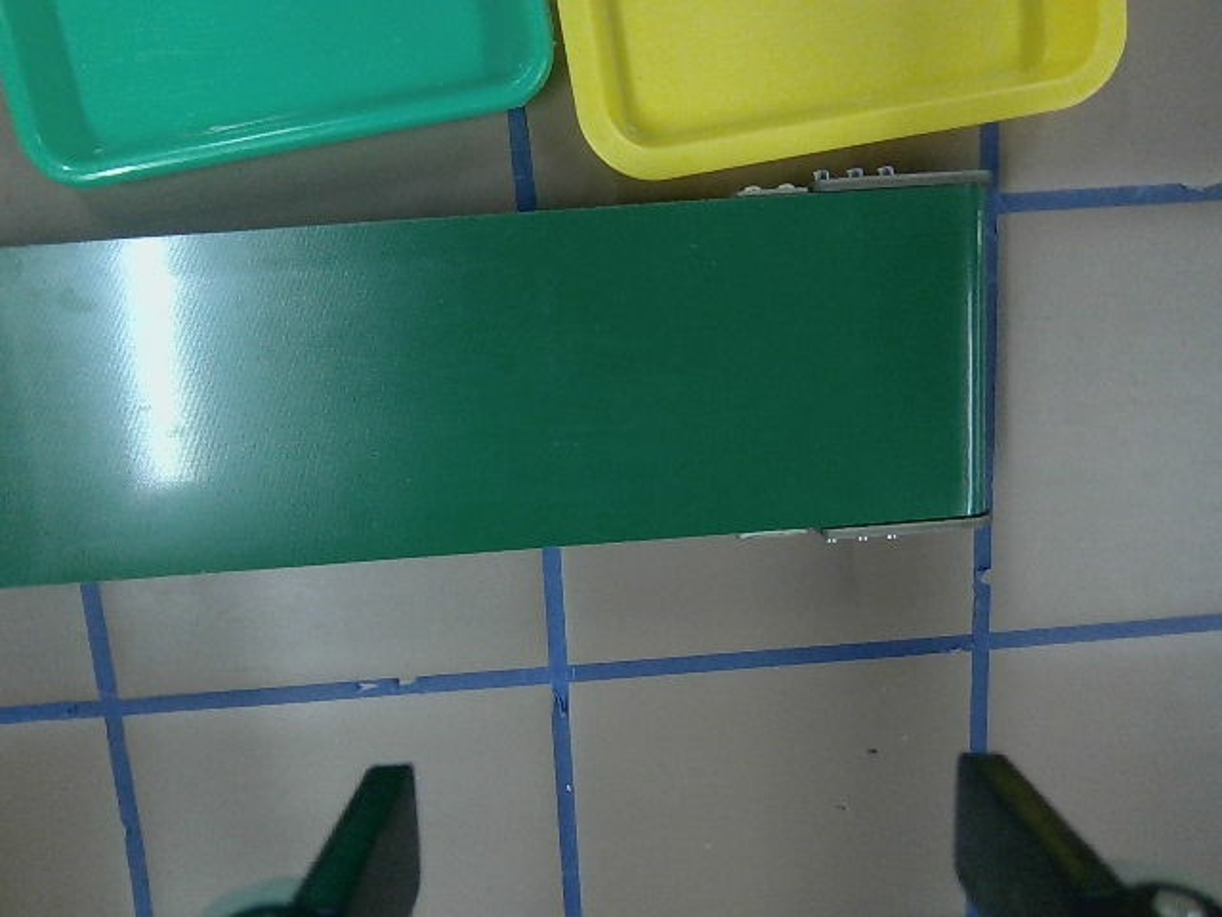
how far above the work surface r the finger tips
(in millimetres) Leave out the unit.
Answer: 317
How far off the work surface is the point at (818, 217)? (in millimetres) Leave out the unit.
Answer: 69
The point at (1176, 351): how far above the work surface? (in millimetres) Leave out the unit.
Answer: 0
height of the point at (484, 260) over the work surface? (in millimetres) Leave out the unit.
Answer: 68
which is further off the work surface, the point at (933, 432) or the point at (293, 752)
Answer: point at (933, 432)
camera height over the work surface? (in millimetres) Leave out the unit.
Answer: 463
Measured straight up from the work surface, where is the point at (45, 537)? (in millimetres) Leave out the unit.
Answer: 70
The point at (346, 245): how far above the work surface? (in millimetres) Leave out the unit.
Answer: 67
